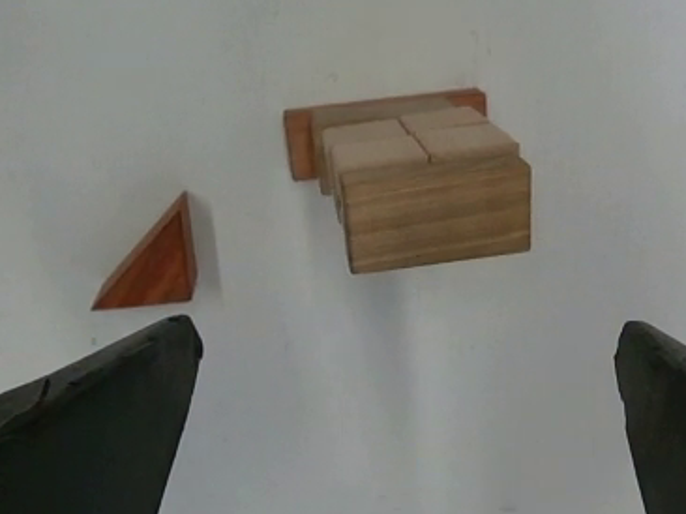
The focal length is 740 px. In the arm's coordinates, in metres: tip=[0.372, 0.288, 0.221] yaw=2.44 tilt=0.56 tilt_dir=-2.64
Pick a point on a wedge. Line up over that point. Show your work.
Wedge: at (154, 257)
Spot straight below the gripper: (356, 211)
Offset right in the picture ≈ -0.077 m
Offset up in the picture ≈ -0.044 m
Picture right, in the arm's axes = (cos(yaw), sin(yaw)) = (cos(2.44), sin(2.44)) = (-0.764, 0.645)
Picture up, in the arm's axes = (-sin(yaw), cos(yaw)) = (-0.645, -0.764)
Move = offset right · picture right + offset up · picture up = -0.077 · (-0.764, 0.645) + (-0.044) · (-0.645, -0.764) = (0.087, -0.016) m
Target = tip + move = (0.372, 0.288) + (0.087, -0.016) = (0.459, 0.272) m
Distance to move = √(0.087² + (-0.016)²) = 0.088 m
Lined up to begin with (within 0.02 m)? 0.088 ≥ 0.02, so no
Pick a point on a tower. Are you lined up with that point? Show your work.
Tower: at (417, 182)
Spot straight below the gripper: (356, 211)
Offset right in the picture ≈ 0.018 m
Offset up in the picture ≈ 0.008 m
Picture right, in the arm's axes = (cos(yaw), sin(yaw)) = (cos(2.44), sin(2.44)) = (-0.764, 0.645)
Picture up, in the arm's axes = (-sin(yaw), cos(yaw)) = (-0.645, -0.764)
Move = offset right · picture right + offset up · picture up = 0.018 · (-0.764, 0.645) + 0.008 · (-0.645, -0.764) = (-0.019, 0.005) m
Target = tip + move = (0.372, 0.288) + (-0.019, 0.005) = (0.353, 0.293) m
Distance to move = √((-0.019)² + 0.005²) = 0.01965 m
Lined up (within 0.02 m)? 0.01965 < 0.02, so yes
